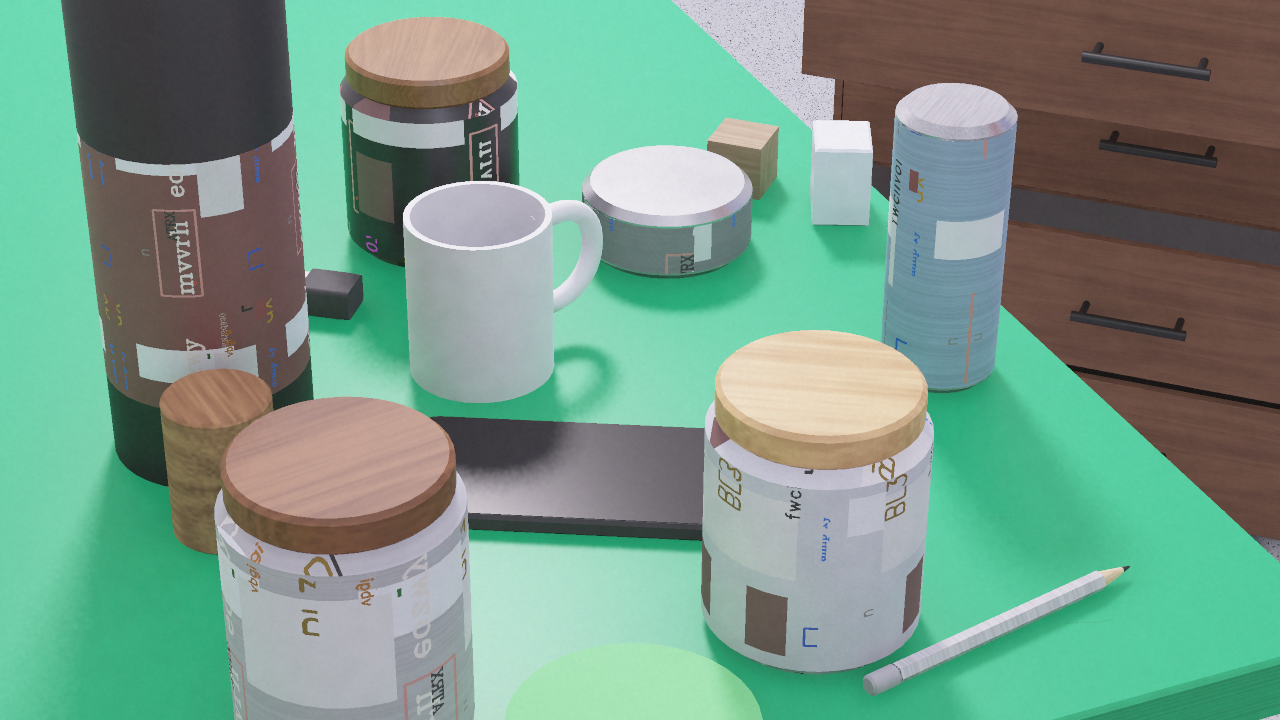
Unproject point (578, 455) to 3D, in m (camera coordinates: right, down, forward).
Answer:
(-0.027, 0.041, 1.083)

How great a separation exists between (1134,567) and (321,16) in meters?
0.69

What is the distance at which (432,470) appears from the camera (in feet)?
2.85

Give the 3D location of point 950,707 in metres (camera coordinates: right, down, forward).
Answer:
(0.117, 0.131, 0.951)

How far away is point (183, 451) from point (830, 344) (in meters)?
0.26

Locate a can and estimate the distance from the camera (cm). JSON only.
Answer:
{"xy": [948, 231], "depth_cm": 109.7}

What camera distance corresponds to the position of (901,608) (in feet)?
3.16

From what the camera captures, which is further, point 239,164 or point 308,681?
point 239,164

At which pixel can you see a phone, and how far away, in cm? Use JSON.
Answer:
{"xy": [580, 477], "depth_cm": 106.9}

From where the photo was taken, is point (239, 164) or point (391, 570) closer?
point (391, 570)

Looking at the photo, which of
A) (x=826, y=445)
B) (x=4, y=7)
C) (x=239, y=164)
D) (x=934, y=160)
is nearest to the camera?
(x=826, y=445)

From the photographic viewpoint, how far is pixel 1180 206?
8.534 feet

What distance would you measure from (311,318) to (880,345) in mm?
342

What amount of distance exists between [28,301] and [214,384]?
226mm

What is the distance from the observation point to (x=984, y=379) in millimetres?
1146

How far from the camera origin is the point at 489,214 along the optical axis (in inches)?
45.55

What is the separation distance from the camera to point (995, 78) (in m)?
2.43

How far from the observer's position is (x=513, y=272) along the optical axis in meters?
1.11

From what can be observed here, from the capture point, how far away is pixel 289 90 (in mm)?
1023
